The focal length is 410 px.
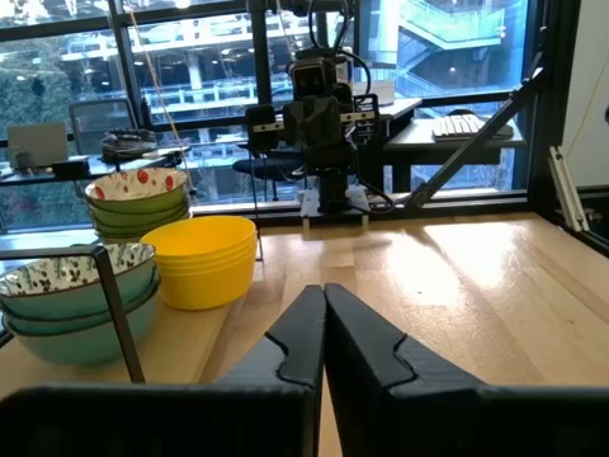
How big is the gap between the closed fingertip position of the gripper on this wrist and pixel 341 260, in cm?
50.7

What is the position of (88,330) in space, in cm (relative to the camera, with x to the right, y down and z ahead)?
(-15.1, 7.1, 27.8)

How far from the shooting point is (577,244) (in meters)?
0.608

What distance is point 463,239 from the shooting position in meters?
0.655

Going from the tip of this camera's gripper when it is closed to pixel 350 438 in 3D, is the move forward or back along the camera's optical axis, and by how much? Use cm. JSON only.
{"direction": "back", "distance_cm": 3.1}

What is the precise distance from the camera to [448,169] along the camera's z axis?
29.20 inches

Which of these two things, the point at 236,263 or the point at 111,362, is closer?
the point at 111,362

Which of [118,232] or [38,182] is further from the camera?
[38,182]

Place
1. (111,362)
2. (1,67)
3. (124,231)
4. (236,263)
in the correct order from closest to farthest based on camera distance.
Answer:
(111,362)
(236,263)
(124,231)
(1,67)

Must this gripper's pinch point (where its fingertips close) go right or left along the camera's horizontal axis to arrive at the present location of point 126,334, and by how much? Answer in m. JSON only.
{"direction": "left", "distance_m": 0.099}

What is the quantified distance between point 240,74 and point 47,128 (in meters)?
1.463

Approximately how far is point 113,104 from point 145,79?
1.050ft

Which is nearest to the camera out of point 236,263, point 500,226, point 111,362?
point 111,362

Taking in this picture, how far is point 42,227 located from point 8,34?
4.882ft

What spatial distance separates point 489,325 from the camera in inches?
16.70

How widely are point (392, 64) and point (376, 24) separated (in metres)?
0.304

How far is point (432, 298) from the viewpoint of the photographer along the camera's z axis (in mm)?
487

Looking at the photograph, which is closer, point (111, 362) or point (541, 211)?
point (111, 362)

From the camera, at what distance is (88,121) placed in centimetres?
316.1

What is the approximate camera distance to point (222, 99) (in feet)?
10.454

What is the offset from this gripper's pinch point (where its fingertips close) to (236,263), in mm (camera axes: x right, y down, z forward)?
(-71, 13, 284)

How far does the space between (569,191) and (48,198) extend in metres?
3.604

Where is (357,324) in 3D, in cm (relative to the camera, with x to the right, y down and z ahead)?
(1.0, 1.9, 8.0)

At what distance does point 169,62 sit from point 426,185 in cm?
292.6

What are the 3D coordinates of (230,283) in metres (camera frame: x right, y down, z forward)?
(-0.072, 0.054, 0.396)

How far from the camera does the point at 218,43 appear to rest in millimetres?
3074

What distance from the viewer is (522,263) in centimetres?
56.0
